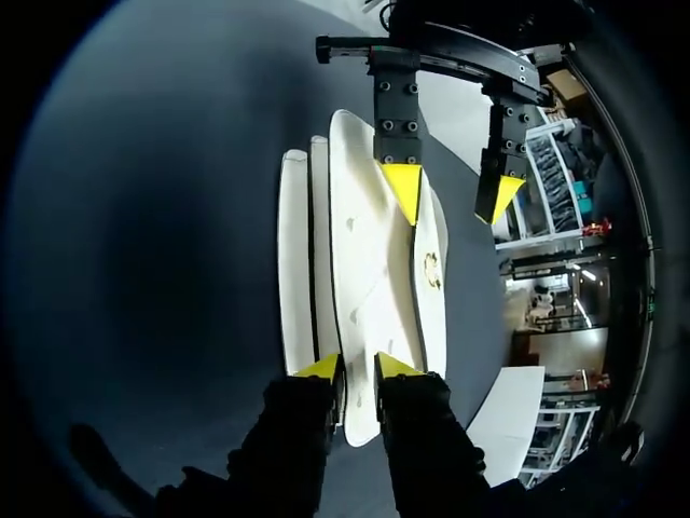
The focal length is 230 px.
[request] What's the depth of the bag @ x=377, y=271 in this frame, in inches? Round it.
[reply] 5
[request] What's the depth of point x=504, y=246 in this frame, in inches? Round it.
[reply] 81
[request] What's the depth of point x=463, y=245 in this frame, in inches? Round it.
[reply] 15
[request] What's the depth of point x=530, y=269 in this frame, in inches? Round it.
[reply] 74
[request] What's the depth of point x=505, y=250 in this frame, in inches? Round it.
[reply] 81
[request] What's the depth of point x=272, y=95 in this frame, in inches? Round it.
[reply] 6
